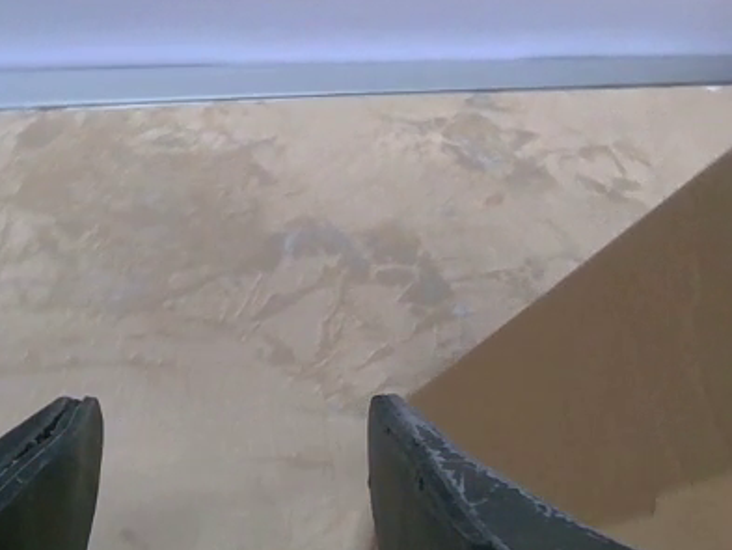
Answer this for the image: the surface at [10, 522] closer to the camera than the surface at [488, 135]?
Yep

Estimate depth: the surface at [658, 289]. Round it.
21 centimeters

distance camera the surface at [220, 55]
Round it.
40 centimeters

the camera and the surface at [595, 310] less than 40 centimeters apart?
Yep

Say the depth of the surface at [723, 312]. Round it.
19 centimeters

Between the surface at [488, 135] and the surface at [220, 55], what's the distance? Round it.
15 centimeters

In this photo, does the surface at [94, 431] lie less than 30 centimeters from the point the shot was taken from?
Yep

